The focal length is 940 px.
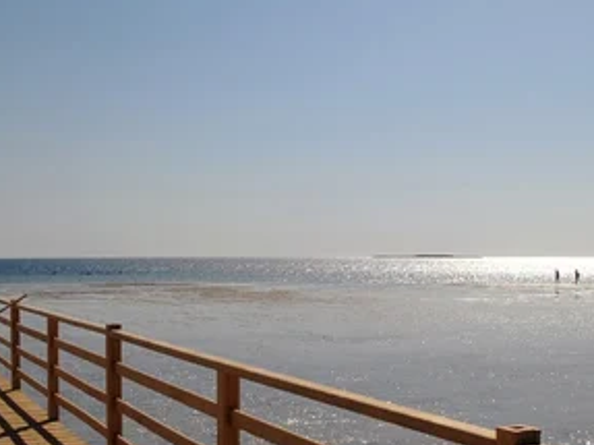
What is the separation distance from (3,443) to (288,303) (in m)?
55.6

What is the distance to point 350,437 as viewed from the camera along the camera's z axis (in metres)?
15.7

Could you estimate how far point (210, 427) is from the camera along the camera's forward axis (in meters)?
16.2

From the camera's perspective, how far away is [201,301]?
67261mm

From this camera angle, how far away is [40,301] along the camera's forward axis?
219 ft

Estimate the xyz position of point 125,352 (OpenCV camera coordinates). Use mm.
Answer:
(-5134, 3916, 27893)

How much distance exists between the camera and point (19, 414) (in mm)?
10942

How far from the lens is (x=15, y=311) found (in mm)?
12518

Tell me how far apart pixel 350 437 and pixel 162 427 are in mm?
9152

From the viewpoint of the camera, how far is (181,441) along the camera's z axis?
652 cm

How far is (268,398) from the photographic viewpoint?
20.0 metres

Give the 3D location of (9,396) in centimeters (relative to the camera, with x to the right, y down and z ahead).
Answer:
(-384, 233, 1244)

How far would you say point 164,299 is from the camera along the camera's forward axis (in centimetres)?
7050

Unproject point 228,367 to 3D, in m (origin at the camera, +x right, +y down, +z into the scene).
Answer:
(-0.41, 0.88, 5.63)
